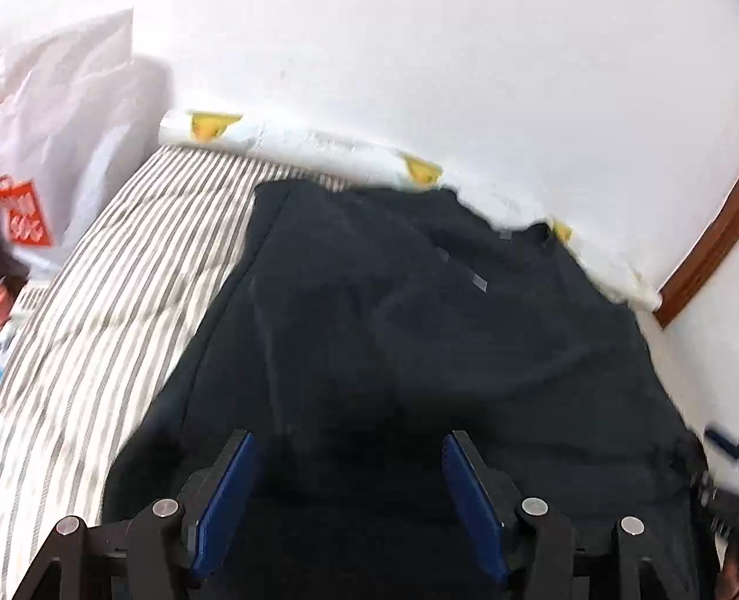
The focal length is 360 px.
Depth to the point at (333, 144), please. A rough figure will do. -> 38 cm.
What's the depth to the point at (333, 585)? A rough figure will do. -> 11 cm.
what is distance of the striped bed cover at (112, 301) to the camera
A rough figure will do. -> 18 cm.
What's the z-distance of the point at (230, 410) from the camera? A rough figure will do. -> 14 cm.
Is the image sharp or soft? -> Soft and slightly blurry
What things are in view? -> Dark garment, striped bedding, white roll, plastic bag, gripper fingers
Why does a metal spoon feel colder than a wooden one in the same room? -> Metal conducts heat away from your hand faster than wood does.
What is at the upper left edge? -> It is a white plastic bag with a red printed patch.
